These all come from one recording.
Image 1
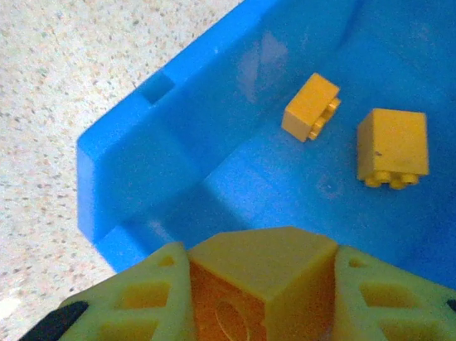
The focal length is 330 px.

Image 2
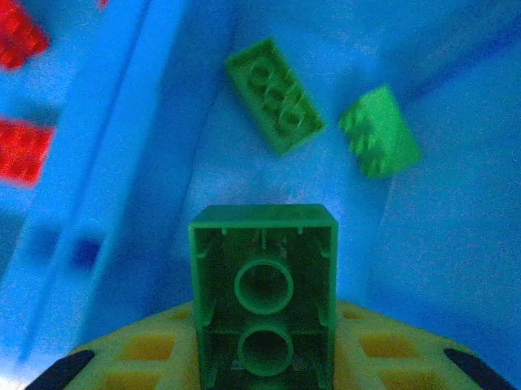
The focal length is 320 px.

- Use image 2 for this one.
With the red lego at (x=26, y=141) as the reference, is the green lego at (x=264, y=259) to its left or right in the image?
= right
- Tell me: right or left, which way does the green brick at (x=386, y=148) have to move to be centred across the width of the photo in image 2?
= left
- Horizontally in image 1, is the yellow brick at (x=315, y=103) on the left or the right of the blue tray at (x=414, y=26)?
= left
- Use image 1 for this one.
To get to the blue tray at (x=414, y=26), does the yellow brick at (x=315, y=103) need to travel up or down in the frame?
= up
